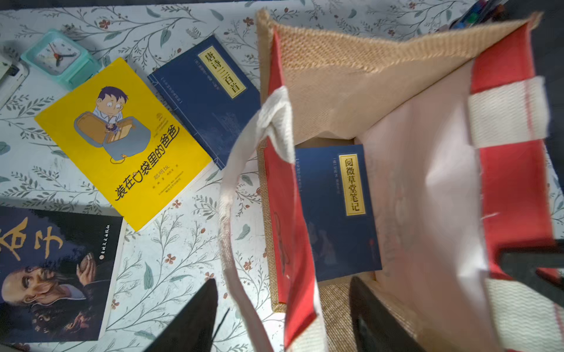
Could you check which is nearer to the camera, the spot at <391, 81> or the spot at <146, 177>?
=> the spot at <391, 81>
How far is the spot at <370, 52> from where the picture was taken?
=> around 12.6 cm
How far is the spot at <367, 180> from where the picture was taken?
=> around 30.4 cm
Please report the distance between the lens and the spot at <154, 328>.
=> around 27.7 cm
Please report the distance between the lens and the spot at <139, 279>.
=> around 28.3 cm
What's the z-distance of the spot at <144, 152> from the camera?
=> around 29.4 cm
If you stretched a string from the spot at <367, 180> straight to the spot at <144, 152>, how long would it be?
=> around 33.9 cm
